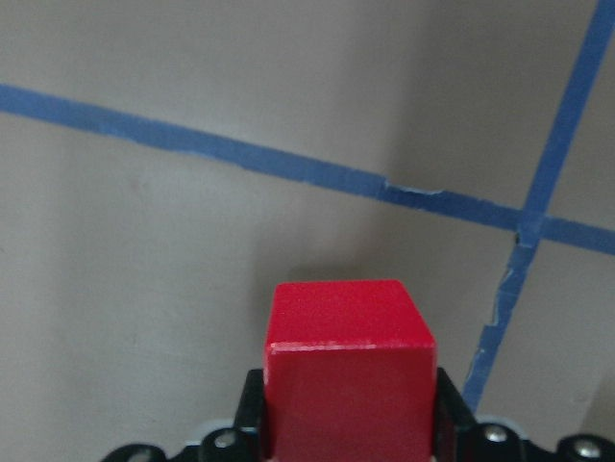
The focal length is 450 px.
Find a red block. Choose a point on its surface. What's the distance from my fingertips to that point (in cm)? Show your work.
Where the fingertips would meet: pixel (344, 392), depth ≈ 16.0 cm
Red block: pixel (351, 346), depth ≈ 13.0 cm
Ahead = object depth - fingertip depth = 13.0 - 16.0 = -3.0 cm
Right of the fingertips ≈ 0.0 cm
Down from the fingertips ≈ -2.5 cm
Straight-line distance = sqrt(ahead^2 + right^2 + down^2) = sqrt((-3.0)^2 + 0.0^2 + (-2.5)^2) = 3.9 cm
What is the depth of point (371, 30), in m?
0.163
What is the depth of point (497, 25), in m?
0.163
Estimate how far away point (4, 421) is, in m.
0.201
